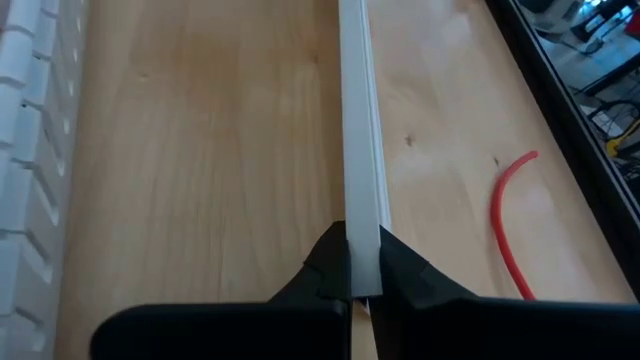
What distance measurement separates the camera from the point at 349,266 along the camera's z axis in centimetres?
7.4

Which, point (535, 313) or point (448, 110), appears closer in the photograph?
point (535, 313)

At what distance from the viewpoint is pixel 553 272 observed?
0.192 metres

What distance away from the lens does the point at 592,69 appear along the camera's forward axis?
246.0 centimetres

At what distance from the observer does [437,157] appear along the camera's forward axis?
0.196m

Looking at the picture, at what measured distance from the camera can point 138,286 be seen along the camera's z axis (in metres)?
0.101

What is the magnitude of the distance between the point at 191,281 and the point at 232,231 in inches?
0.90

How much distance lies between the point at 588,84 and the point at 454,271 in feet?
9.970

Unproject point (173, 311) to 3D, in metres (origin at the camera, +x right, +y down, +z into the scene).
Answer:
(-0.016, 0.014, 0.036)

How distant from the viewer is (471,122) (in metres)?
0.230

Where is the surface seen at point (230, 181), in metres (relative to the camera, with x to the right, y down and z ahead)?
(-0.037, 0.000, 0.132)

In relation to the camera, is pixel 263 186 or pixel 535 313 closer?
pixel 535 313

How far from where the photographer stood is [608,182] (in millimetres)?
236

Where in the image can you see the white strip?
(361, 150)

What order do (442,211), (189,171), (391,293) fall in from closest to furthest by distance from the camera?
(391,293) → (189,171) → (442,211)

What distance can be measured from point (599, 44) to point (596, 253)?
3.272 metres

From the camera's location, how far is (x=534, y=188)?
0.741ft

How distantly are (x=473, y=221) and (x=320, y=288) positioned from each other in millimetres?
148
